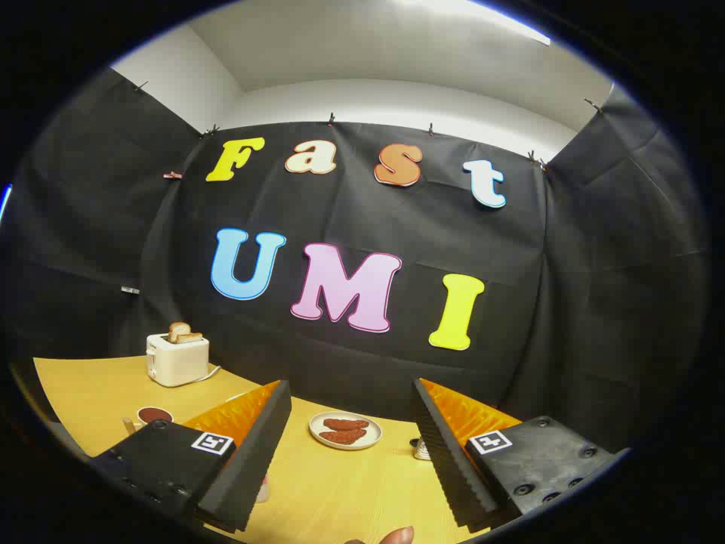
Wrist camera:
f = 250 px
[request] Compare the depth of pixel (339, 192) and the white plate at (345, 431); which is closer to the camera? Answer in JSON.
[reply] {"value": "white plate at (345, 431)"}
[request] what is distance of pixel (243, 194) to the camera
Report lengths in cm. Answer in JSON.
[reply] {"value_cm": 96.0}
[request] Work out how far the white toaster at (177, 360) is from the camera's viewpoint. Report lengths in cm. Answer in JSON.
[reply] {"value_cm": 52.2}
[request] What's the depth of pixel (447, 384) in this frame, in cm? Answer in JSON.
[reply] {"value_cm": 72.8}
